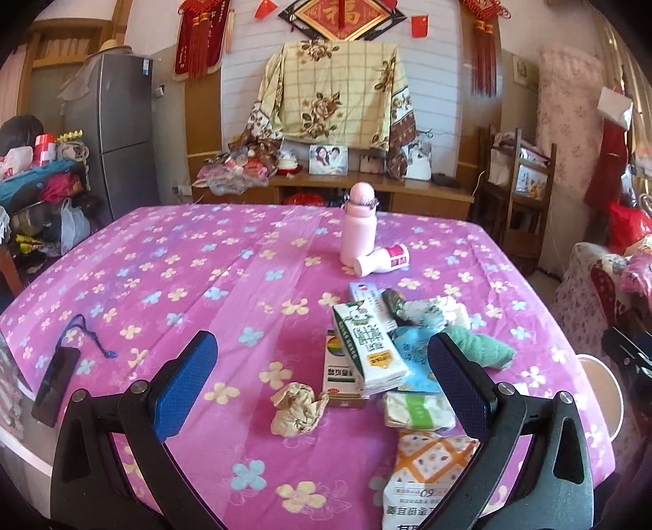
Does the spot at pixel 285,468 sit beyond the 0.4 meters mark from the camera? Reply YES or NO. NO
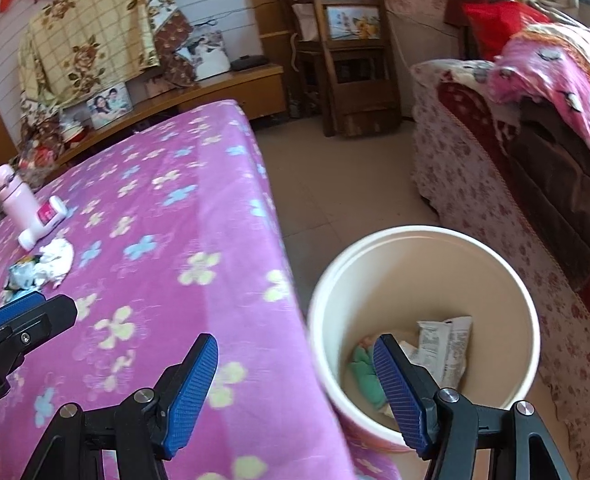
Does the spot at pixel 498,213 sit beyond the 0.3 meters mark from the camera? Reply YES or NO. YES
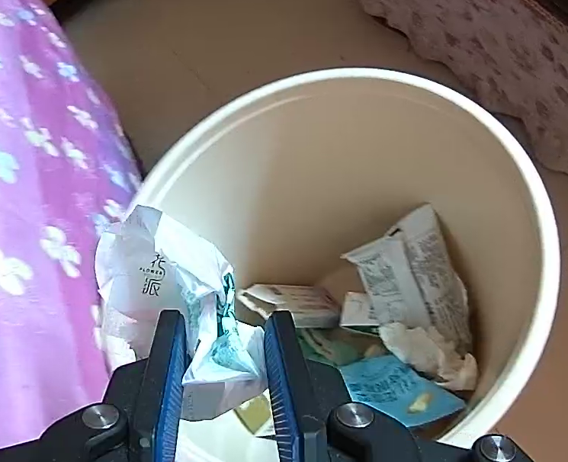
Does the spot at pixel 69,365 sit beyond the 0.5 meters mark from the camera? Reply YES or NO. NO
